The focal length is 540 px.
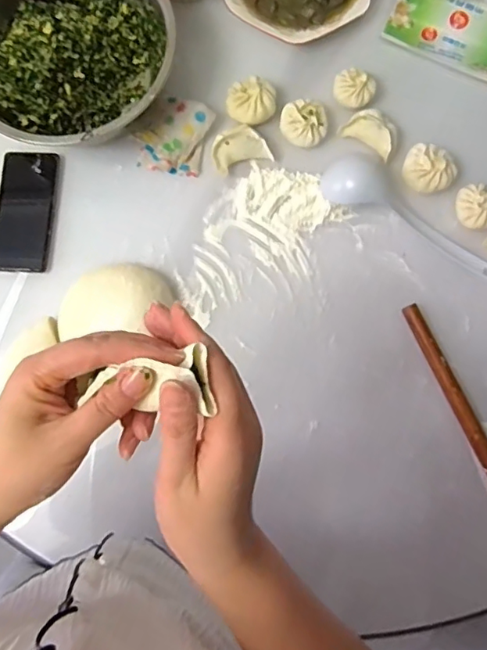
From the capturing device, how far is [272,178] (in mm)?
702

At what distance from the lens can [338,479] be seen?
2.196 feet

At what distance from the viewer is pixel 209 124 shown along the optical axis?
69.5cm

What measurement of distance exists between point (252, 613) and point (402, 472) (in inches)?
15.02

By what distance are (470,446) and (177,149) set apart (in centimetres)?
51.6

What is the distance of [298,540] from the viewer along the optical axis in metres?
0.664

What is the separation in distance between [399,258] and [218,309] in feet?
0.797

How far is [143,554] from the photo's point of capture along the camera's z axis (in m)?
0.537

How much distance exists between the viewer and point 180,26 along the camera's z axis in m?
0.729

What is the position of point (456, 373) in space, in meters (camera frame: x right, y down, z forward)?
(0.263, 0.057, 0.678)

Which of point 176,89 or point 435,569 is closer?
point 435,569

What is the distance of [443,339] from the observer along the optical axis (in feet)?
2.252

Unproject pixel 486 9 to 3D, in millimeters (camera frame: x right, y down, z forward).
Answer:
(313, -405, 654)

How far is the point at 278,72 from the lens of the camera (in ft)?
2.397

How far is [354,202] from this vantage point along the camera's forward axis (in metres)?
0.687

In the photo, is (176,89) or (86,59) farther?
(176,89)

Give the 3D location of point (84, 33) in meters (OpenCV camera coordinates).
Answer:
(-0.203, -0.374, 0.656)

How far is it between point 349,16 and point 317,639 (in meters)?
0.718

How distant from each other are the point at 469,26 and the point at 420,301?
0.365 meters

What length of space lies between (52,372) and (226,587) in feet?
0.505
